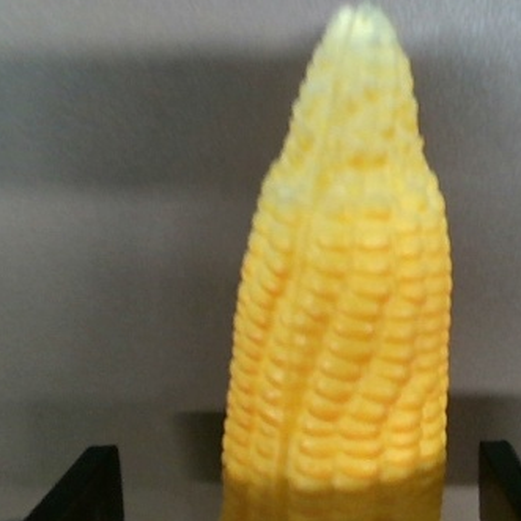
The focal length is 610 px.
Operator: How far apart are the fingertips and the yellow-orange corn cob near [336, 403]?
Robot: 61 mm
